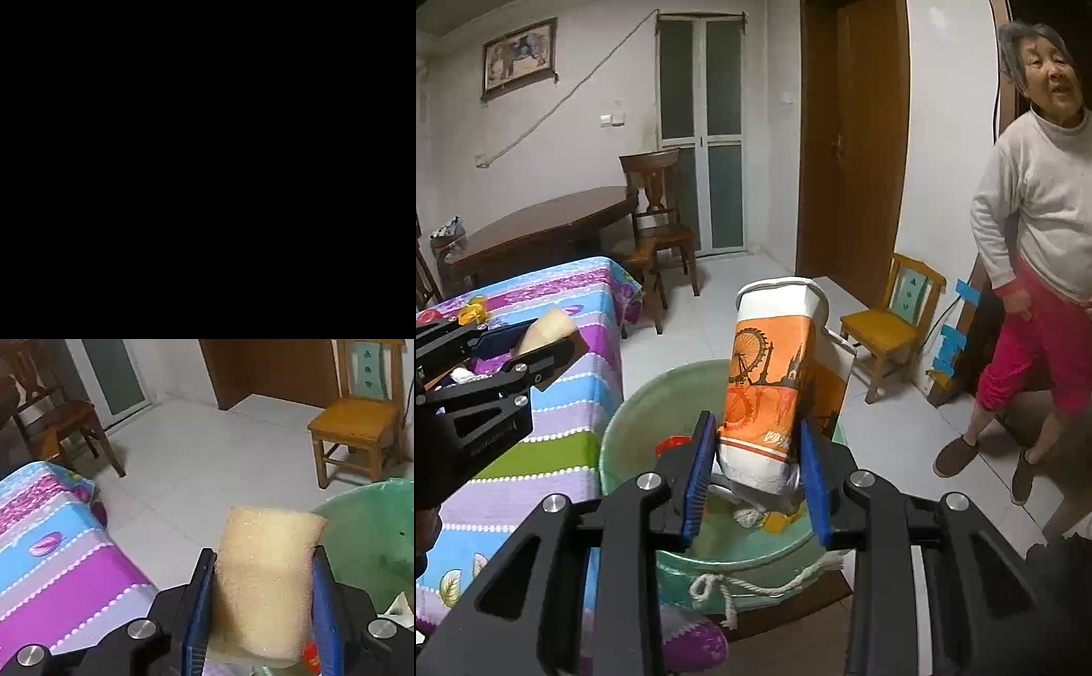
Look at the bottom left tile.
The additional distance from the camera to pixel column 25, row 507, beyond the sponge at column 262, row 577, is 35.8 cm.
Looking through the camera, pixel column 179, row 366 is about 215.8 cm away.
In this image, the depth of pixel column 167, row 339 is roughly 207.8 cm.
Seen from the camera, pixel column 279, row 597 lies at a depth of 10.1 cm.
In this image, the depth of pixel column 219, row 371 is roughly 193.3 cm.
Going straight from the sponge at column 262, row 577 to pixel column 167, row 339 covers 223.3 cm.
